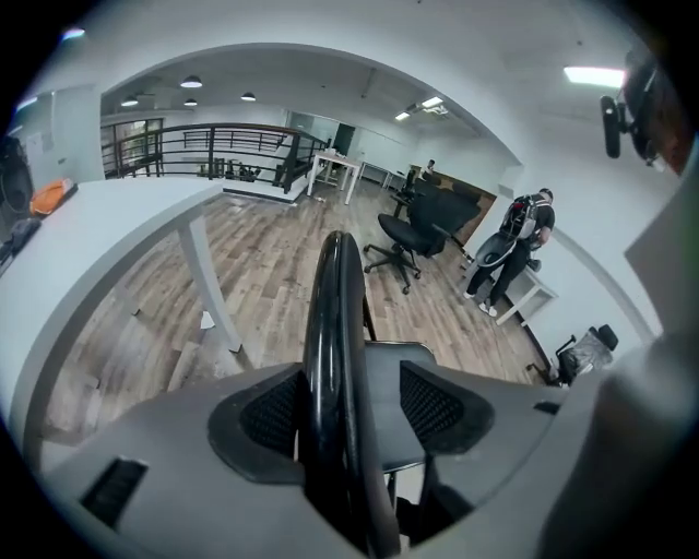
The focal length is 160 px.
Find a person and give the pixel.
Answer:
[513, 247]

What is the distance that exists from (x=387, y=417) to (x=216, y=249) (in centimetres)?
156.8

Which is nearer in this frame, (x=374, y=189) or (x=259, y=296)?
(x=259, y=296)

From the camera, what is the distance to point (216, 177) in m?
2.090

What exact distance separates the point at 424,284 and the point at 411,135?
6.577m

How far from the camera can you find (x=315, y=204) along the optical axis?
2441mm

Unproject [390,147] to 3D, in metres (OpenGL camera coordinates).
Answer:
(1.464, 5.116, -5.243)

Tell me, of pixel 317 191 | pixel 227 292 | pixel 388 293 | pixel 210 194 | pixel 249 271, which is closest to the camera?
pixel 210 194

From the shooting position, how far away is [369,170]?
5.823 metres

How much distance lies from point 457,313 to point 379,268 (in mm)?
926

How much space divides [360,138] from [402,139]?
1581 millimetres

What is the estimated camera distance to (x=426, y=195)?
1.808m

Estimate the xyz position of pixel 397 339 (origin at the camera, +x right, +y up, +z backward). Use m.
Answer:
(0.300, -0.391, -1.051)

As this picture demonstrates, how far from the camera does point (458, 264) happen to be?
8.266 feet

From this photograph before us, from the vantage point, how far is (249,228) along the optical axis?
1.468 m

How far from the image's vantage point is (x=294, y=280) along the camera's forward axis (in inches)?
46.08

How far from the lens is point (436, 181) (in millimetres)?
2189

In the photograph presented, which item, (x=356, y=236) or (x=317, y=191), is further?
(x=317, y=191)
